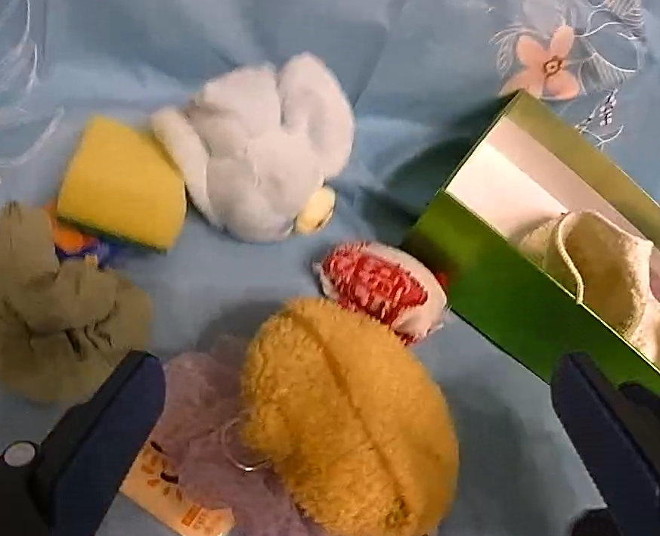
- more distant of point (635, 373) / point (644, 455): point (635, 373)
- point (644, 185) depth: 19.1 in
- point (149, 409) camera distance: 4.0 in
- lens-to-point (241, 63) distance: 12.9 in
- depth of point (612, 362): 9.9 in
- depth at point (606, 166): 14.4 in
- est. distance point (606, 166) to point (149, 409): 16.5 in
